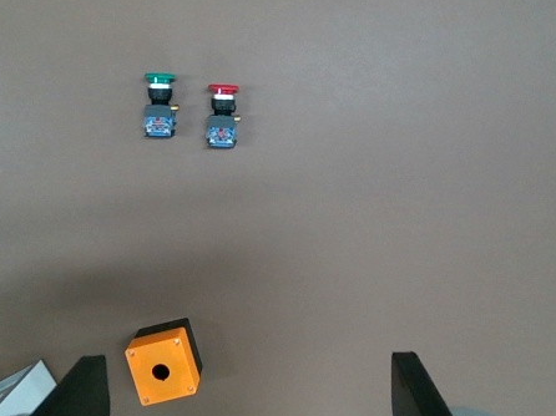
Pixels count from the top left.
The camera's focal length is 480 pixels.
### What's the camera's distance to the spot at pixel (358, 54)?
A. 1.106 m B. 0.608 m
B

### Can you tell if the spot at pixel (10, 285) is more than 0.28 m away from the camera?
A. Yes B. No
A

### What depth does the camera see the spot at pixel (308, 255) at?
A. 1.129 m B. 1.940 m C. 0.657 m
C

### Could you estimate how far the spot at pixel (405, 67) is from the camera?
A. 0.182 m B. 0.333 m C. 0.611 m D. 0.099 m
C

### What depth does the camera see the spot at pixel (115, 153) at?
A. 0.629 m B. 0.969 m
A

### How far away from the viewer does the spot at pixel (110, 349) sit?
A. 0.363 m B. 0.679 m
B

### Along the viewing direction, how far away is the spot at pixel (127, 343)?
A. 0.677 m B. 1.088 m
A

